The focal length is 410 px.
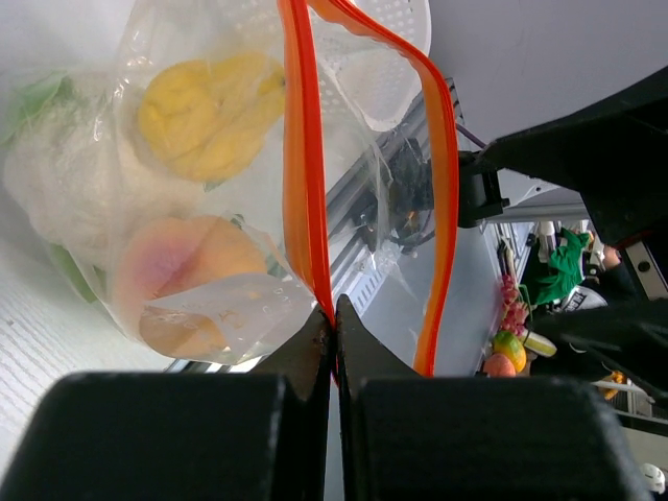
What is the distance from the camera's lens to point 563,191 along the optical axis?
0.776 m

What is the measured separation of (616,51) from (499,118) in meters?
0.195

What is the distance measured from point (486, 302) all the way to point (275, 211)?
642 mm

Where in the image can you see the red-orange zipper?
(301, 157)

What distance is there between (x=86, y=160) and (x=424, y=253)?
49.5 centimetres

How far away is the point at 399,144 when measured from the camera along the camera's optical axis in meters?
0.592

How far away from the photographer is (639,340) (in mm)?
174

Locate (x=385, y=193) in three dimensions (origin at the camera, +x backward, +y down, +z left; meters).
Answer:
(-0.561, -0.083, -0.066)

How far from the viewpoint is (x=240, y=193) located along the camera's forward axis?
36.0 centimetres

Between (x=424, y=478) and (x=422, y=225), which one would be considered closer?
(x=424, y=478)

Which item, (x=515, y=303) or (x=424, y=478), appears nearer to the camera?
(x=424, y=478)

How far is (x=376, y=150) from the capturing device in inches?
20.79

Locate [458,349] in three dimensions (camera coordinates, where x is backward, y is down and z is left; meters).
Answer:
(-0.760, 0.178, -0.226)

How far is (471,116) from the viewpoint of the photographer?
769mm

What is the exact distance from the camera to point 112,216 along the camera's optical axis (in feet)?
0.894

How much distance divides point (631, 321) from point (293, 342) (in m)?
0.152

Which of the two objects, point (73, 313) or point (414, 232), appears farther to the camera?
point (414, 232)

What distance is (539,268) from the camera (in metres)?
1.399
